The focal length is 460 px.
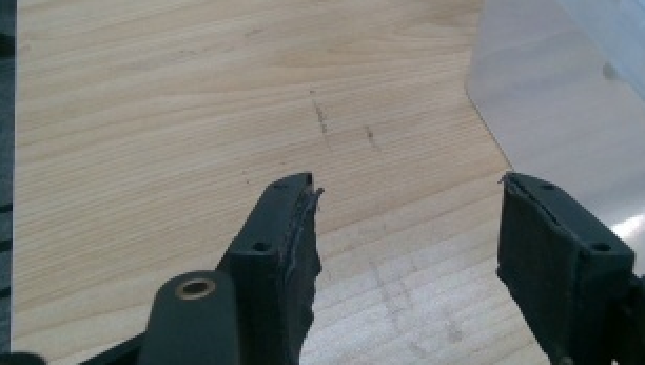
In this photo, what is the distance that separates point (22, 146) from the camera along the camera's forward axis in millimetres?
243

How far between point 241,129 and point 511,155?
0.133 m

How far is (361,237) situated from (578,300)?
0.436ft

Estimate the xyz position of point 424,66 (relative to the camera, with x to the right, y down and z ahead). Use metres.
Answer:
(0.056, -0.064, 0.248)

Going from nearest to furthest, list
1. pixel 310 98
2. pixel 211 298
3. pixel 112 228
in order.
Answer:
pixel 211 298
pixel 112 228
pixel 310 98

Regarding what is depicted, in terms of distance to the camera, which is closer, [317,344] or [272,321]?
[272,321]

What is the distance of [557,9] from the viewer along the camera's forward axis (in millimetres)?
150

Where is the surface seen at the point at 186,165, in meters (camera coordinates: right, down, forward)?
(-0.065, -0.008, 0.228)

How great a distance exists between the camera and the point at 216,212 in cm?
21.4

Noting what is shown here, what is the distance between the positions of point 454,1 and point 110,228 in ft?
0.743

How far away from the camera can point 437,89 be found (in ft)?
0.783

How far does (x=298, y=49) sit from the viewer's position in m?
0.261

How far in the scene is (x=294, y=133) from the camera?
23.2 centimetres

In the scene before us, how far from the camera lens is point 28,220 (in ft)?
0.723

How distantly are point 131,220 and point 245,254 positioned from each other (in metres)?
0.160

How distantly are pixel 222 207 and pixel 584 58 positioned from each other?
15.9 centimetres

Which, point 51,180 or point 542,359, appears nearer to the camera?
point 542,359

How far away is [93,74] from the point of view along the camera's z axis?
263mm

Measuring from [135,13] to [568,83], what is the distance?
24.8 cm

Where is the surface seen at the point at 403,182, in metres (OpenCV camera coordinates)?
(0.038, 0.000, 0.213)

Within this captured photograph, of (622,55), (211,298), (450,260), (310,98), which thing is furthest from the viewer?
(310,98)

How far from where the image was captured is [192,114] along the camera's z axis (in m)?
0.244
